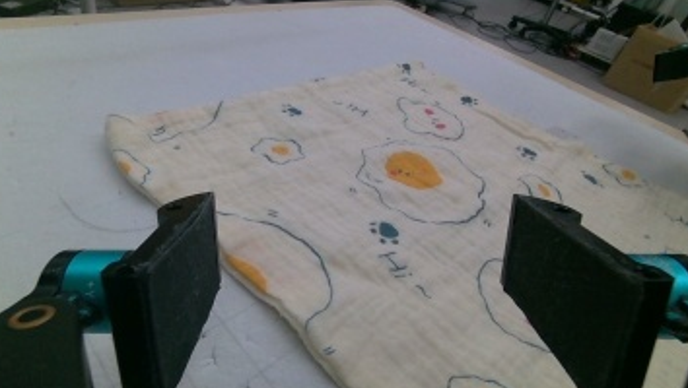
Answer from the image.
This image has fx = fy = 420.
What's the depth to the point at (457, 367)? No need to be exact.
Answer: 163 mm
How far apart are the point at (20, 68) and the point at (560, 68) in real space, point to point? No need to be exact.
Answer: 3153 mm
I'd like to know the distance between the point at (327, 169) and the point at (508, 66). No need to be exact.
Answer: 326 mm
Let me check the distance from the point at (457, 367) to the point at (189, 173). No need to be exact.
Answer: 154 mm
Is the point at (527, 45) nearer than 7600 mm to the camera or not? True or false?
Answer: true
